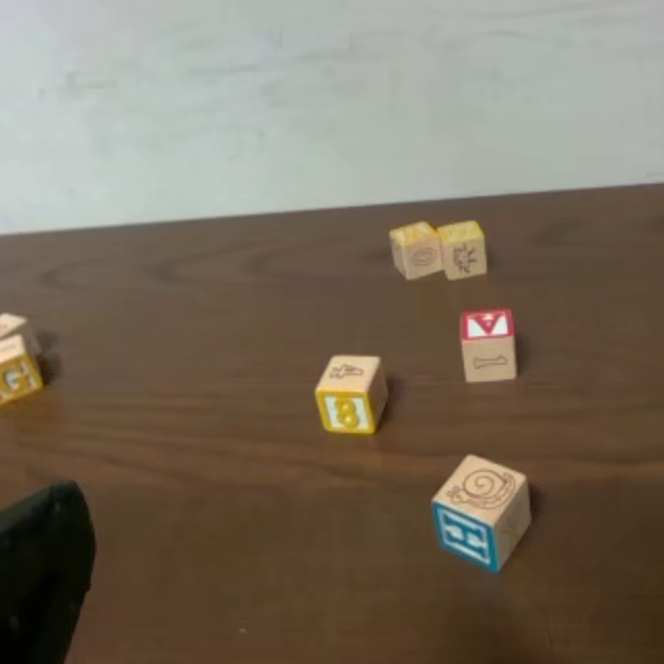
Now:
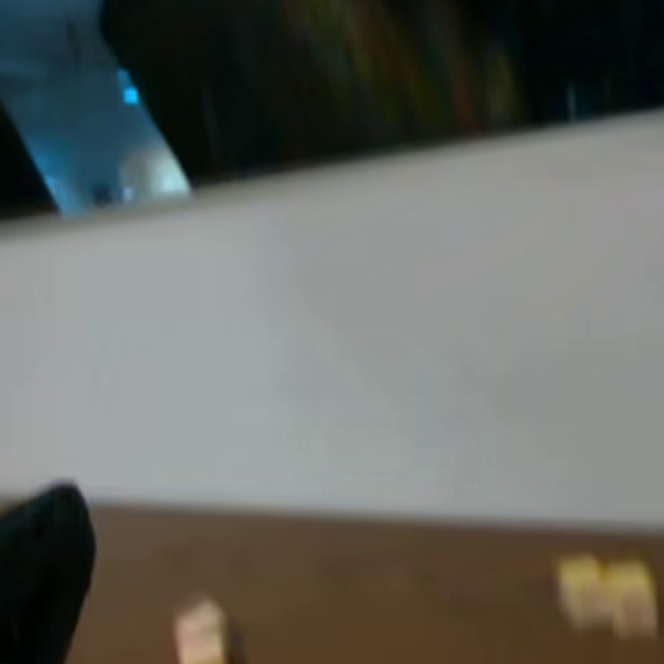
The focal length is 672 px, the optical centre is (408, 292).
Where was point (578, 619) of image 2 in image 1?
[410, 275]
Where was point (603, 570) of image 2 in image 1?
[434, 226]
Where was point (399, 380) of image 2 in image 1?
[203, 58]
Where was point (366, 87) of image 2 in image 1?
out of view
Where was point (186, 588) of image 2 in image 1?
out of view
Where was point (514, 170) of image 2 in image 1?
out of view
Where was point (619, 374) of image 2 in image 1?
[449, 25]
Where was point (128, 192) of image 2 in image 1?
out of view
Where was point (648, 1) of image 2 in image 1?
out of view
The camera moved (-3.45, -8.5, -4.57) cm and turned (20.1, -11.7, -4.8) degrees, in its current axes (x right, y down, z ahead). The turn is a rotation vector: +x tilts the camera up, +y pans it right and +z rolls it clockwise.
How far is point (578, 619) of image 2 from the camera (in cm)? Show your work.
Same point in image 1: (410, 275)
Lens distortion: small
Without the rotation = (410, 275) rotated by (-20.1, 11.7, 4.8) degrees = (546, 528)
Disparity in y = 528 − 619 = -91 px
Pixels from centre = 528 − 292 = 236 px
Depth = (focal length × move down − pixels from centre × move ahead) / disparity = (672 × (-8.5) − 236 × (-4.57)) / (-91) = (-5712 − (-1078.52)) / (-91) = -4633.48 / (-91) = 50.9 cm
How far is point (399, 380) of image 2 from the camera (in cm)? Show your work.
Same point in image 1: (203, 58)
Lens distortion: small
Without the rotation = (203, 58) rotated by (-20.1, 11.7, 4.8) degrees = (363, 298)
Disparity in y = 298 − 380 = -82 px
Pixels from centre = 298 − 292 = 6 px
Depth = (focal length × move down − pixels from centre × move ahead) / disparity = (672 × (-8.5) − 6 × (-4.57)) / (-82) = (-5712 − (-27.42)) / (-82) = -5684.58 / (-82) = 69.3 cm
